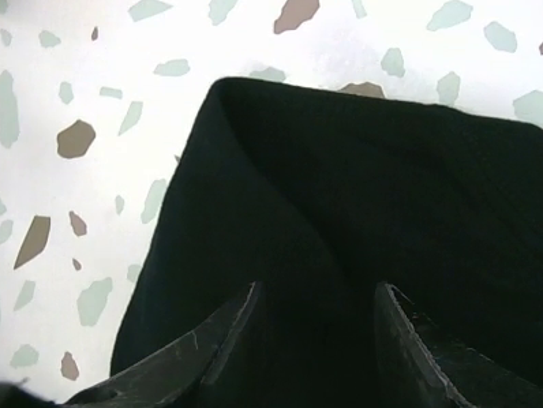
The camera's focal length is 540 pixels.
**Of the spot at (89, 160) and the spot at (317, 384), which has the smaller depth? Answer in a sentence.**
That would be the spot at (317, 384).

**Quick one: the spot at (44, 274) or the spot at (340, 145), which is farther out from the camera? Answer in a sentence.**
The spot at (44, 274) is more distant.

**I need to know: is the spot at (333, 122) over 9 centimeters from the camera?**
yes

**What's the z-distance of the spot at (351, 277) from the camera? A rough figure will do. Answer in a sentence.**
It's 16 centimeters away.

